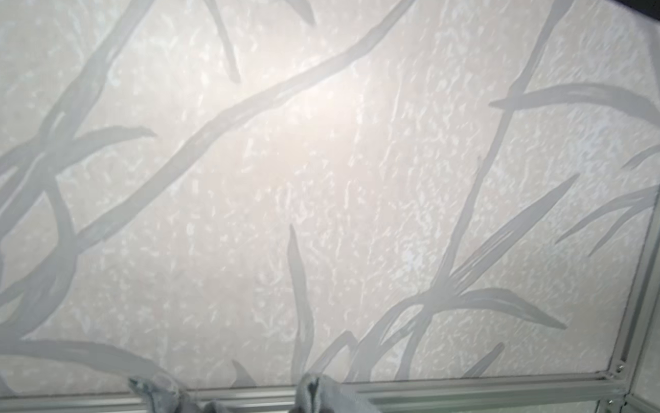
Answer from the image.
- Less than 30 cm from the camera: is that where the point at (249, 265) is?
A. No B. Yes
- A. No
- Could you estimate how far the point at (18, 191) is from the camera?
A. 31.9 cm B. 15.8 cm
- A. 31.9 cm
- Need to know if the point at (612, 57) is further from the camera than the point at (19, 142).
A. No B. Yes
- B. Yes
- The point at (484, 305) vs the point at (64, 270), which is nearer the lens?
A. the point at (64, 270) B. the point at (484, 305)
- A. the point at (64, 270)
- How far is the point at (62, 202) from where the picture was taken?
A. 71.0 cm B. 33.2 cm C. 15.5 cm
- B. 33.2 cm
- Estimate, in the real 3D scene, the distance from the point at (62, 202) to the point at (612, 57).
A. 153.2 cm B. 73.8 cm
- B. 73.8 cm
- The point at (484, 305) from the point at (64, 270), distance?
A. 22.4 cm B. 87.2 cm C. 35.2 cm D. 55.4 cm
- D. 55.4 cm
